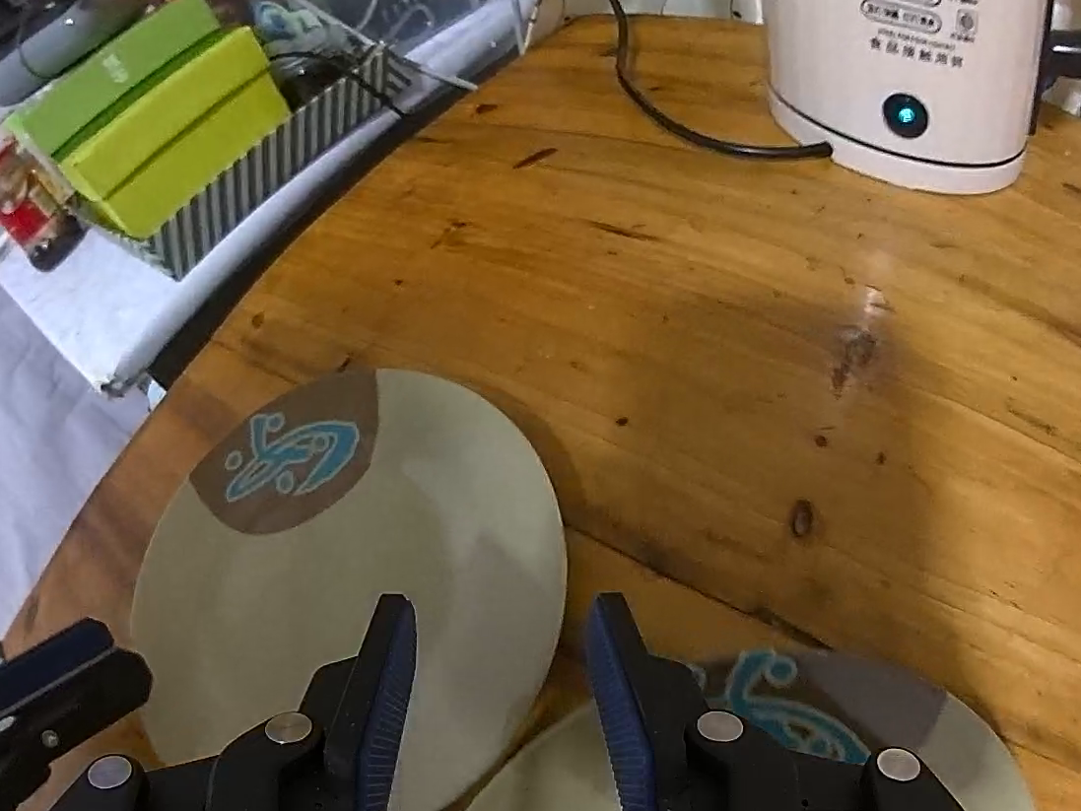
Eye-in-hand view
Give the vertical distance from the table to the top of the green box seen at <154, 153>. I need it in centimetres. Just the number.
9.5
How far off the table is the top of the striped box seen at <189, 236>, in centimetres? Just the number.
2.2
